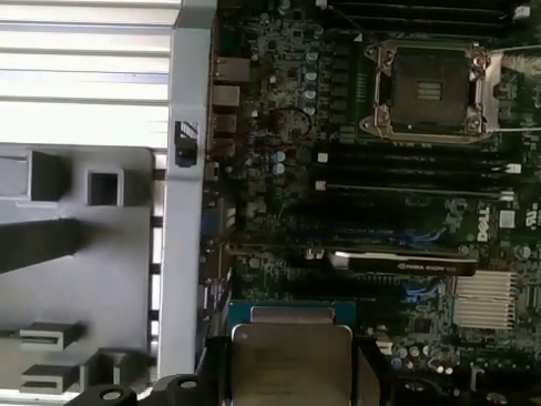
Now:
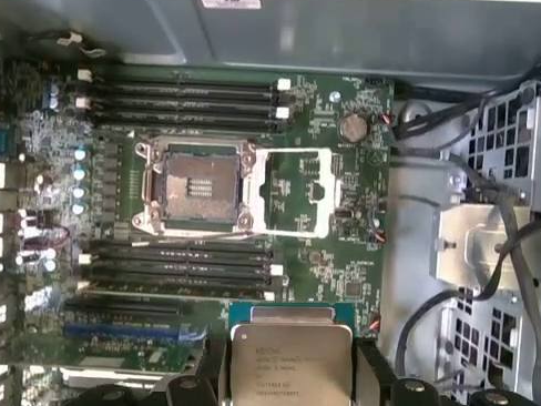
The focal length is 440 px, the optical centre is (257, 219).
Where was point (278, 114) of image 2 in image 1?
[518, 14]
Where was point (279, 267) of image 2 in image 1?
[516, 166]
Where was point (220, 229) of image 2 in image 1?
[448, 132]
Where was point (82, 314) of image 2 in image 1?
[305, 220]
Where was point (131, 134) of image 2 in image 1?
[359, 38]
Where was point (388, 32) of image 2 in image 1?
out of view
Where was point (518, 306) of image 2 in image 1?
out of view
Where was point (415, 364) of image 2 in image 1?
out of view
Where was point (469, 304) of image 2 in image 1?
out of view
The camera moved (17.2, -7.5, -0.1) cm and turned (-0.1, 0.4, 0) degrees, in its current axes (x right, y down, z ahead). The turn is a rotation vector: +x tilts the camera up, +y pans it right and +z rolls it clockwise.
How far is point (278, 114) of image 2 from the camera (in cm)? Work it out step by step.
In image 1: (518, 14)
Lens distortion: small
With the camera's turn undone = (518, 14) rotated by (0.1, -0.4, 0) degrees = (514, 14)
Shift in x = 514 - 278 = 236 px
Pixels from centre = 514 - 257 = 257 px
Depth = (focal length * move right - pixels from centre * move ahead) / shift = (440 * 17.2 - 257 * (-0.1)) / 236 = (7568 - (-25.7)) / 236 = 7593.7 / 236 = 32.2 cm
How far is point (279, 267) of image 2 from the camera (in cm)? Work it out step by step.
In image 1: (516, 166)
Lens distortion: small
With the camera's turn undone = (516, 166) rotated by (0.1, -0.4, 0) degrees = (512, 165)
Shift in x = 512 - 279 = 233 px
Pixels from centre = 512 - 257 = 255 px
Depth = (focal length * move right - pixels from centre * move ahead) / shift = (440 * 17.2 - 255 * (-0.1)) / 233 = (7568 - (-25.5)) / 233 = 7593.5 / 233 = 32.6 cm
